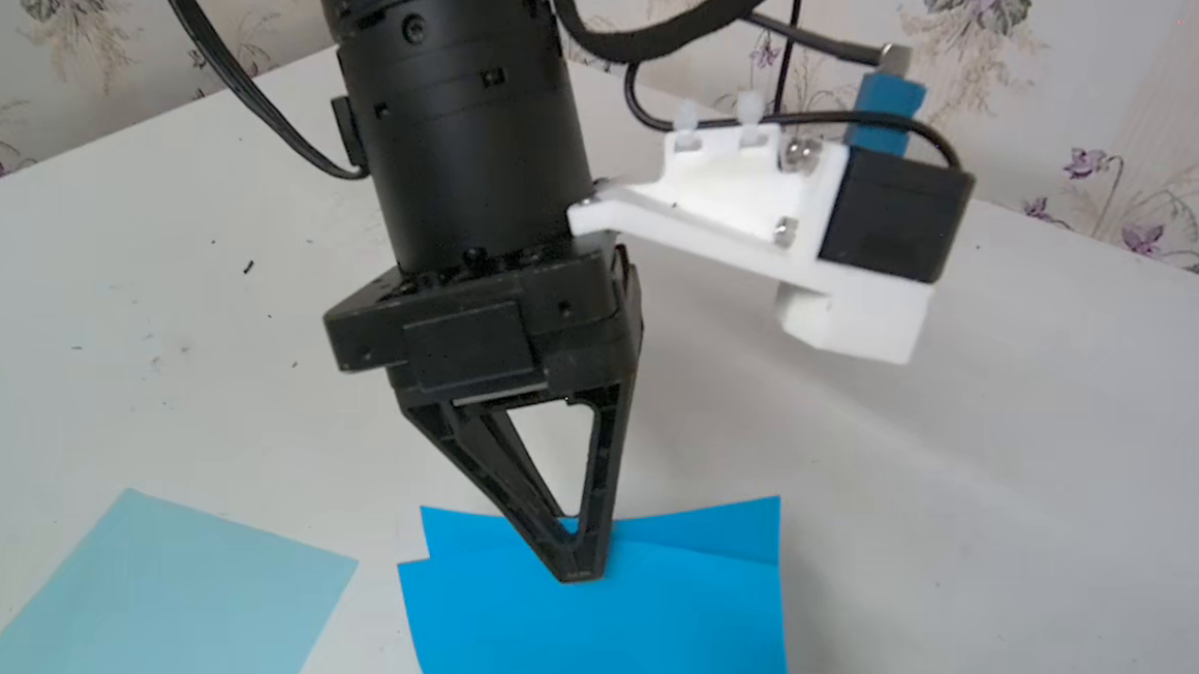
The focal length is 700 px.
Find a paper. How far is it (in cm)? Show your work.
Location: (596, 632)
Endpoints: (406, 606), (782, 594)
Span in the image = √((782 - 406)² + (606 - 594)²) = 376 px
True span ≈ 12.1 cm
Distance from the camera = focal length × true span / span in the image = 700 × 12.1 / 376 = 22.5 cm
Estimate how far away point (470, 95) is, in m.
0.161
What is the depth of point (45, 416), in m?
0.346
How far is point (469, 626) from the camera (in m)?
0.231
